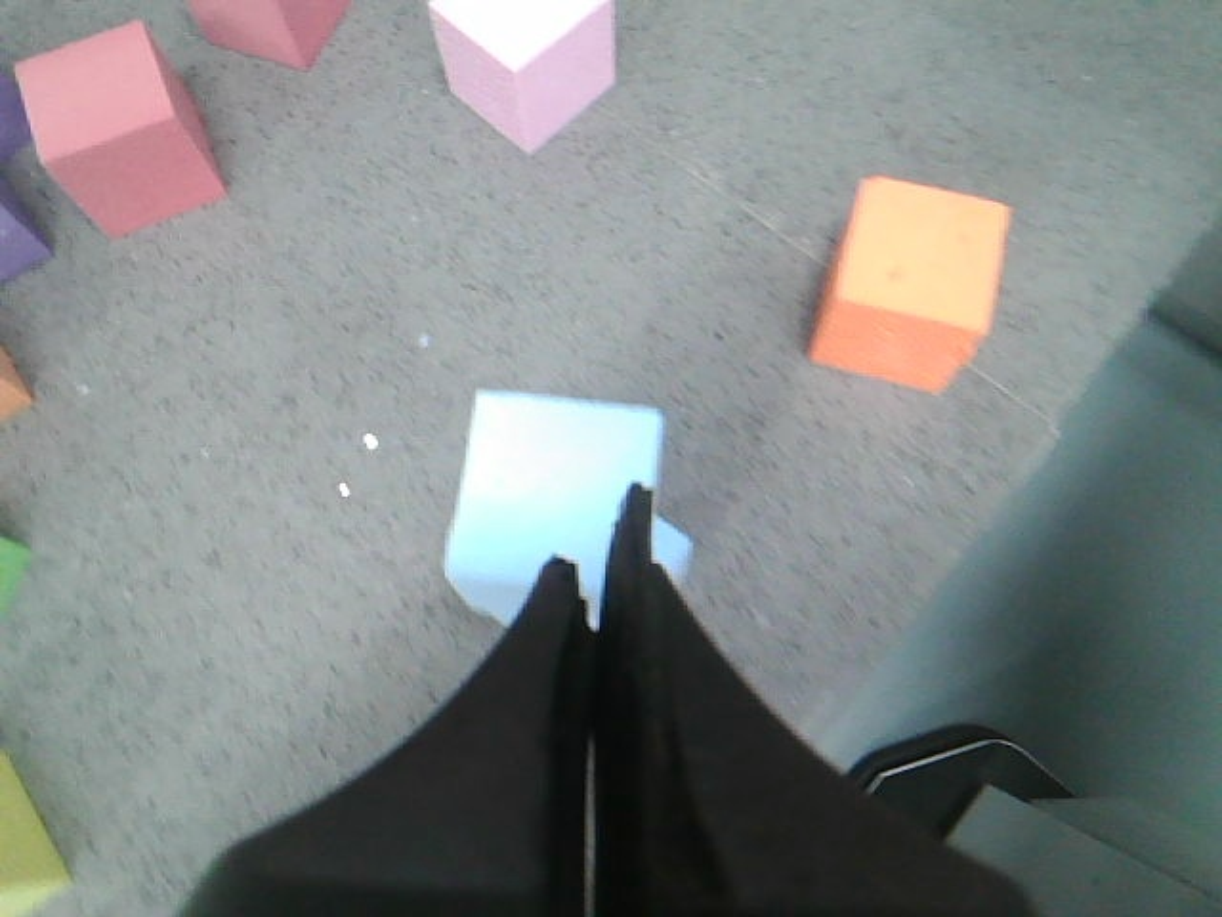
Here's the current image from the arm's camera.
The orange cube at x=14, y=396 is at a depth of 0.42m.
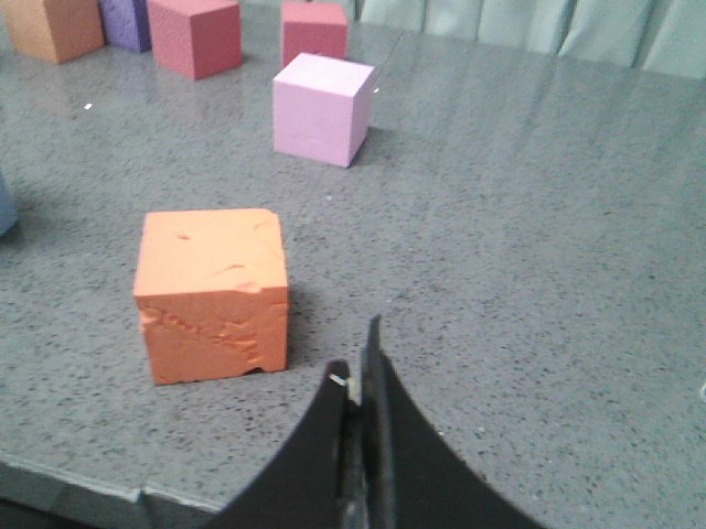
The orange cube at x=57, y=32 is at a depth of 0.52m.
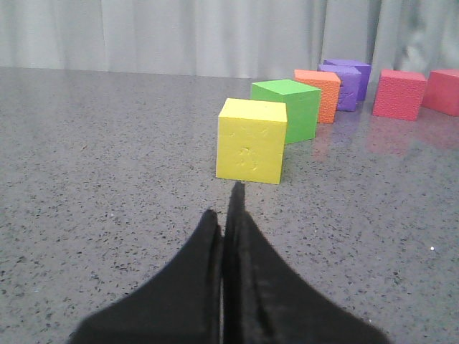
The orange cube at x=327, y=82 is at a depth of 0.47m.
